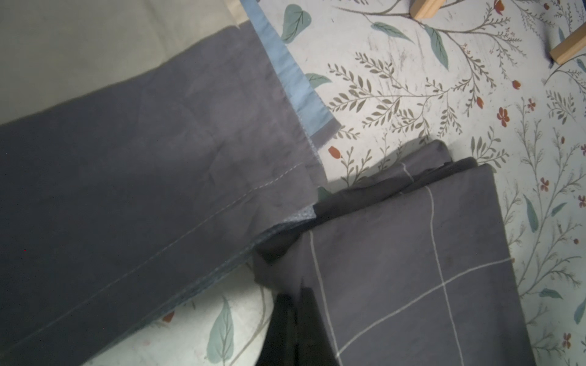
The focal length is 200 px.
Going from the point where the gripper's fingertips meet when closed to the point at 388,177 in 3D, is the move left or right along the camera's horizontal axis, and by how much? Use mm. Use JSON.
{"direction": "right", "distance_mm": 68}

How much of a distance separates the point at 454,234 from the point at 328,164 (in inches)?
4.03

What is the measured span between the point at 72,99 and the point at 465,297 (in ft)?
0.82

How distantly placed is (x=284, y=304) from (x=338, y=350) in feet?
0.24

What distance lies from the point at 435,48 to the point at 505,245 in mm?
157

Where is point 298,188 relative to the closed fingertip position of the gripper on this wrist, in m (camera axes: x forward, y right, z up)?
(0.010, 0.003, 0.047)

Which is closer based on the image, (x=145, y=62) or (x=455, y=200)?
(x=145, y=62)

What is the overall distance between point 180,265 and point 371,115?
14.7cm

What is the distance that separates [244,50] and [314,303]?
116 millimetres

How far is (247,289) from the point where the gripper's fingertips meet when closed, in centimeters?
3.6

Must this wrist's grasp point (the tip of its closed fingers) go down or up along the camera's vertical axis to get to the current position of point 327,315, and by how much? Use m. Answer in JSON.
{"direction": "down", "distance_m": 0.022}

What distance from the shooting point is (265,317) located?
121mm

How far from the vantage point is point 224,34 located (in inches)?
4.05

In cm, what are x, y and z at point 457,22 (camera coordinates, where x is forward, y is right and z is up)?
(18.1, 14.6, 13.3)

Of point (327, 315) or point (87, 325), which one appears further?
point (327, 315)

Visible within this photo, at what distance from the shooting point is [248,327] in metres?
0.12

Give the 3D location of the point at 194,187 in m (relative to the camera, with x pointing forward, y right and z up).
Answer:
(0.096, -0.046, -0.002)

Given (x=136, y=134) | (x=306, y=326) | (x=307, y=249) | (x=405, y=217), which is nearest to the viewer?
(x=306, y=326)

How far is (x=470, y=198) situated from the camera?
15.0cm

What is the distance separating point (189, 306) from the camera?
0.363 feet

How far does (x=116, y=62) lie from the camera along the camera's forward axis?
92mm

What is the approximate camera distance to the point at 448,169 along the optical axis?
15.2 cm

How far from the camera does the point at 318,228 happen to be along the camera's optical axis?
119mm

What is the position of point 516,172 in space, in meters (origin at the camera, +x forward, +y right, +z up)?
(0.188, 0.207, 0.008)

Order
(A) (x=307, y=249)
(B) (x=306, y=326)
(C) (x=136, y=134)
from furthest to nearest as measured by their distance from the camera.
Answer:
1. (A) (x=307, y=249)
2. (C) (x=136, y=134)
3. (B) (x=306, y=326)

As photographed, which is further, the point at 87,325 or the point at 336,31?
the point at 336,31

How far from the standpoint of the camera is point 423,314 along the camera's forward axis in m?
0.14
